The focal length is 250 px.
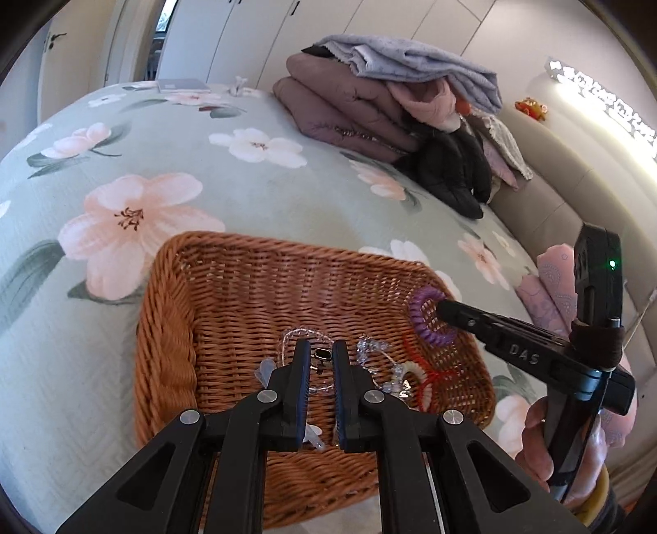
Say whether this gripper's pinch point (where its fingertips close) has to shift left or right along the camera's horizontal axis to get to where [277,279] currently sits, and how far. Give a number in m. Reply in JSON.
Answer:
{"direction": "left", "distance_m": 0.036}

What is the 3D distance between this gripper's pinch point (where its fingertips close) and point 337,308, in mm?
106

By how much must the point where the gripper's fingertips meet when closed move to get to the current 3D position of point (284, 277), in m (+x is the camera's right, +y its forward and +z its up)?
(-0.031, 0.071, 0.038)

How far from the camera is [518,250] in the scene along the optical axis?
2.676ft

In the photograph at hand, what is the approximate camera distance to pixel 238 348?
0.179m

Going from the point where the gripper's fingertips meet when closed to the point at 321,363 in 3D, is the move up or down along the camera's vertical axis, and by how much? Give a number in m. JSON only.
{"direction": "down", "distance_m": 0.030}

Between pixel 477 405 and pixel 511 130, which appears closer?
pixel 477 405

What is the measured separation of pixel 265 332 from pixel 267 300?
0.028 metres

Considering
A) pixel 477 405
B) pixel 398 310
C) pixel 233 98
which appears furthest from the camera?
pixel 233 98

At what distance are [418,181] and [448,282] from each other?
0.424 metres

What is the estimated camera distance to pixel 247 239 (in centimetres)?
17.9

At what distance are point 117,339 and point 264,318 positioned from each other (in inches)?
4.90

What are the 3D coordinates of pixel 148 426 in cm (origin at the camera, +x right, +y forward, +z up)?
(-7.9, 8.0, -6.5)

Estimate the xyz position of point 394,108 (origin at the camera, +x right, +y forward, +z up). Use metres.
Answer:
(0.181, 0.519, 0.437)

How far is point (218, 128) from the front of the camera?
1.380ft

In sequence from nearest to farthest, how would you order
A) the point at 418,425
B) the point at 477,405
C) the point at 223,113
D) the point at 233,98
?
1. the point at 418,425
2. the point at 477,405
3. the point at 223,113
4. the point at 233,98

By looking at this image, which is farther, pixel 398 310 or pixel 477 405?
pixel 398 310

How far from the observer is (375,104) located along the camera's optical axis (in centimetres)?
51.2

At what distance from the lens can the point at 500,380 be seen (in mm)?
290

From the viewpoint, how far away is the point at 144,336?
0.105 m

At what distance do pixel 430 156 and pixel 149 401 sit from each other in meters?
0.783

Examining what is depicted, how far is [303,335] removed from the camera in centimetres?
20.6

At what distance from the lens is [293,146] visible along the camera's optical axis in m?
0.487

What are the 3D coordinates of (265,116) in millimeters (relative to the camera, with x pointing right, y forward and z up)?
(-157, 571, 444)

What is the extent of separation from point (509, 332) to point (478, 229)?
2.211 feet

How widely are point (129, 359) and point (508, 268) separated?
85.1cm

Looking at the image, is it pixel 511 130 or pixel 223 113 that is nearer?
pixel 223 113
